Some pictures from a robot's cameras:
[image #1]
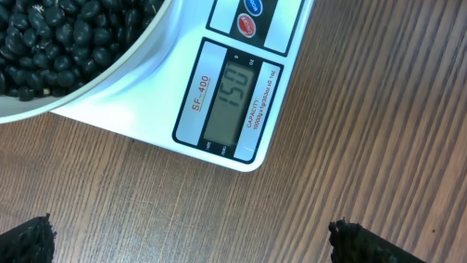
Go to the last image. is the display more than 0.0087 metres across Yes
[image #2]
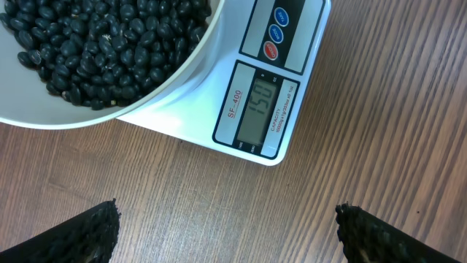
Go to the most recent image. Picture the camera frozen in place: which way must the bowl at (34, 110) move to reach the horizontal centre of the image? Right
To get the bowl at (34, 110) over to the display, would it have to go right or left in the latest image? Right
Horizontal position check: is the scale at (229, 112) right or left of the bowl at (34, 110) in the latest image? Right
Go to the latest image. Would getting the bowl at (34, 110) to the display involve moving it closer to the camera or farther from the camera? Farther
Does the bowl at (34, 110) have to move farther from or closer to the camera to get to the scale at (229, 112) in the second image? Farther
